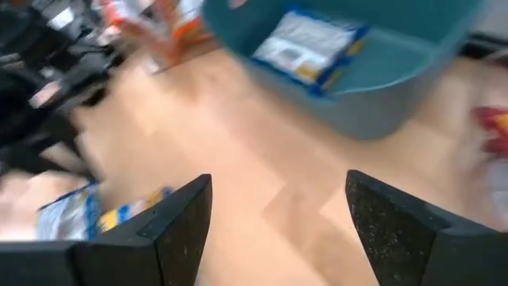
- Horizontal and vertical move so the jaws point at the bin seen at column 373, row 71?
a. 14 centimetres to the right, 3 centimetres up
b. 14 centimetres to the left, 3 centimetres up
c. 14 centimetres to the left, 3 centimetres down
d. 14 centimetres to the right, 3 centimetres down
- a
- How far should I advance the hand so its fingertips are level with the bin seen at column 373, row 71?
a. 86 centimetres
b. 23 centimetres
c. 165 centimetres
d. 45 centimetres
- b
